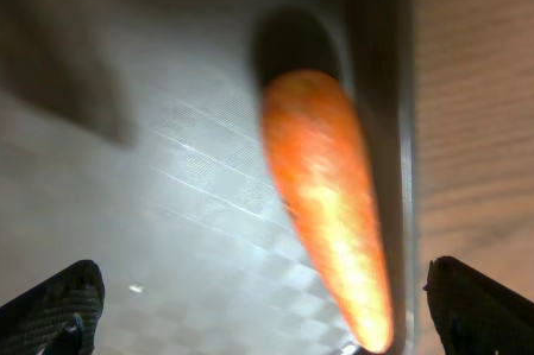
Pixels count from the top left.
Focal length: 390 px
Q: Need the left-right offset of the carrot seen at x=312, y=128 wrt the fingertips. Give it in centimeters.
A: Right: 1.3 cm
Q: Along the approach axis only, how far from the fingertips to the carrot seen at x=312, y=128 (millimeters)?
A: 20 mm
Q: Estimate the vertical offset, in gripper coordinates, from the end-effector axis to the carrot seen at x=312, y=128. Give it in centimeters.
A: Up: 3.1 cm
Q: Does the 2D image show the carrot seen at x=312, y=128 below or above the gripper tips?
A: Above
